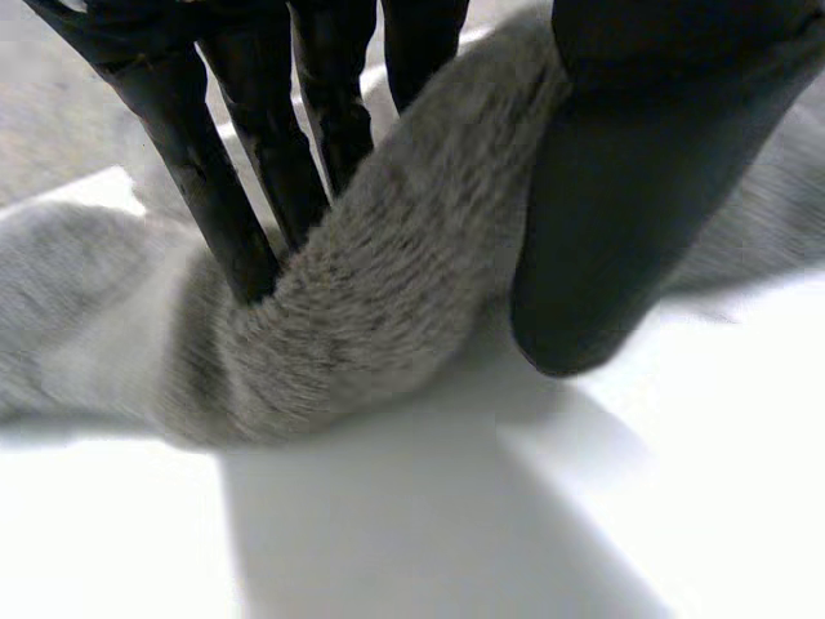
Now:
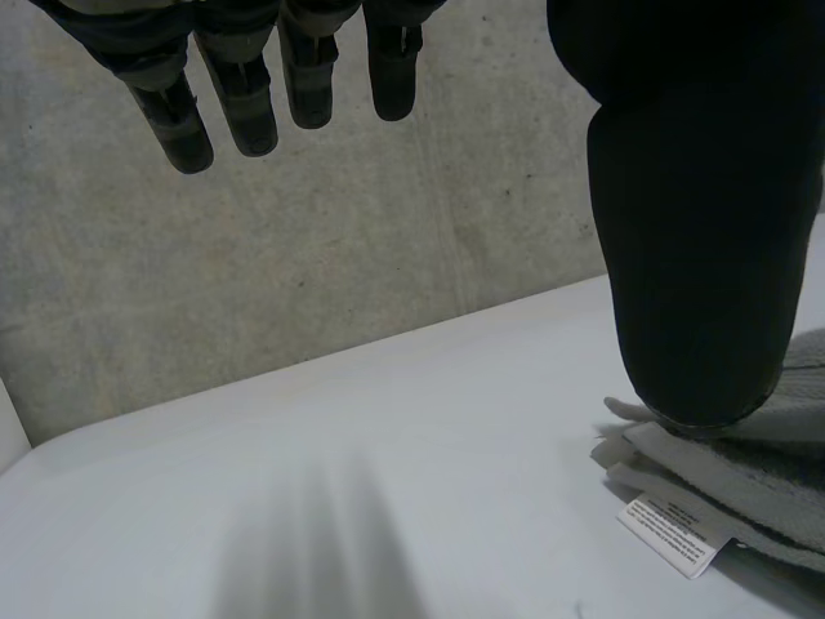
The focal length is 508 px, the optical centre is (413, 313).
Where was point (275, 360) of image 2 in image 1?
[57, 177]
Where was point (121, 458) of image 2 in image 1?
out of view
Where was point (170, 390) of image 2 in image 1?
out of view
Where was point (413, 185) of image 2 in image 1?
out of view
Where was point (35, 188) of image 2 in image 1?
out of view
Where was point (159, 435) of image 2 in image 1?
out of view
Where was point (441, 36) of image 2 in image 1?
out of view
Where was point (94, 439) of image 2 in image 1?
out of view
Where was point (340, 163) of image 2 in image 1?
out of view
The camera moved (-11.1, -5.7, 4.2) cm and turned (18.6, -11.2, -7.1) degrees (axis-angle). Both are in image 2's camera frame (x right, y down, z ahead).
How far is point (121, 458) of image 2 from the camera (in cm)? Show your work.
In image 1: out of view, so can't triangulate
Estimated depth ~ 48.2 cm
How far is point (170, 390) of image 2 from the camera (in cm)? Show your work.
In image 1: out of view, so can't triangulate
Estimated depth ~ 63.9 cm
